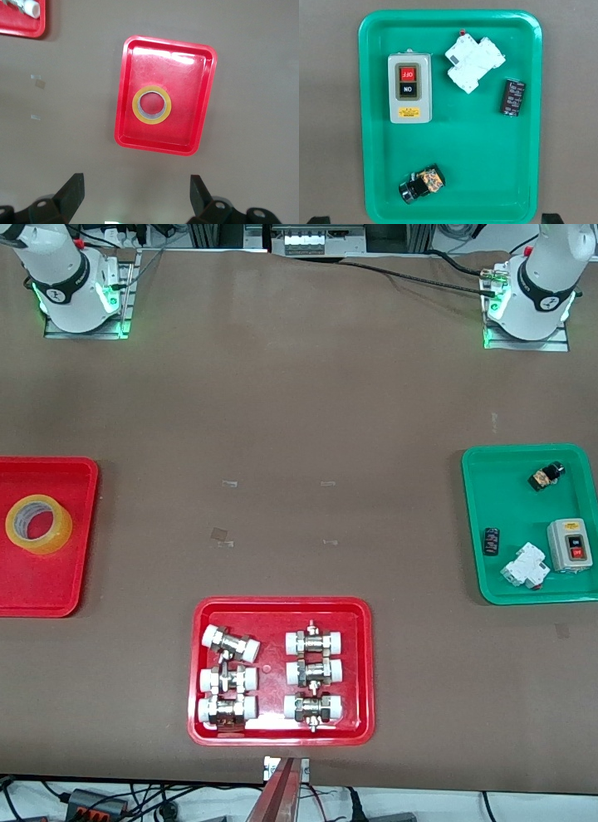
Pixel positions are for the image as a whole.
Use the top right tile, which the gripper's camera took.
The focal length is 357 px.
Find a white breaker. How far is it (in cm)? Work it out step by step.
Pixel: (475, 62)
Edge pixels: (450, 78), (491, 40)
Size in pixels = √((491 - 450)² + (78 - 40)²) = 56 px
Actual size ≈ 7.8 cm
Depth = focal length × actual size / size in pixels = 357 × 7.8 / 56 = 49.7 cm
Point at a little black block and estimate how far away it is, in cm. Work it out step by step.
Pixel: (514, 96)
Edge pixels: (509, 115), (516, 80)
Size in pixels = √((516 - 509)² + (115 - 80)²) = 36 px
Actual size ≈ 5.3 cm
Depth = focal length × actual size / size in pixels = 357 × 5.3 / 36 = 52.6 cm
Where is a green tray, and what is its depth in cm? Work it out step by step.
Pixel: (370, 166)
Edge pixels: (361, 119), (540, 119)
Size in pixels = 540 - 361 = 179 px
Actual size ≈ 26.3 cm
Depth = focal length × actual size / size in pixels = 357 × 26.3 / 179 = 52.5 cm
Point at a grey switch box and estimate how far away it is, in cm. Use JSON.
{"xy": [409, 89], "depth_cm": 49.3}
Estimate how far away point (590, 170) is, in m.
0.566
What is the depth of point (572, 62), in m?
0.540
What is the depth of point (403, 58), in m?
0.488
